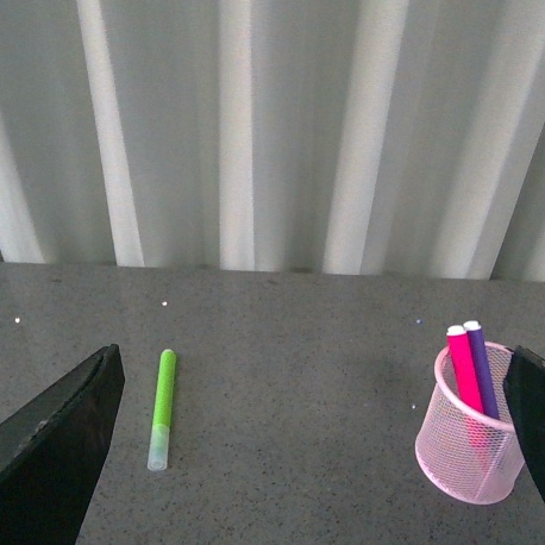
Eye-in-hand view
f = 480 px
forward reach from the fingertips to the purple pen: 221 mm
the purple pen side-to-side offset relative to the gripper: right by 156 mm
